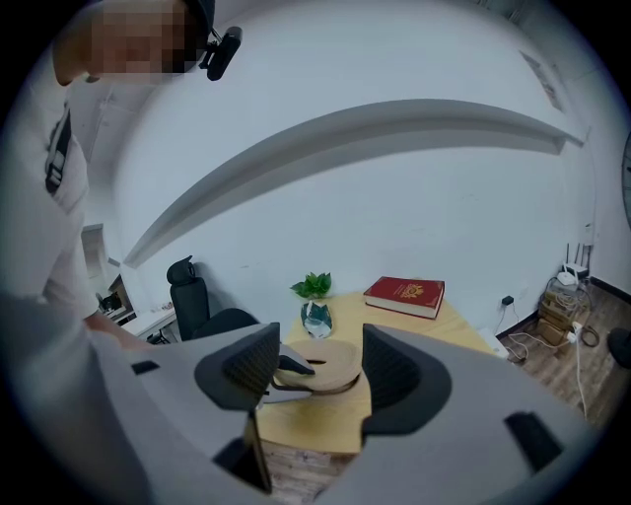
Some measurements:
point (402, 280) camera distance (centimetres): 58.5
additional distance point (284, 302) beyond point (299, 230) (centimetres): 11.5
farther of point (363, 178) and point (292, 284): point (292, 284)
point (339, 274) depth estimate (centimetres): 72.8
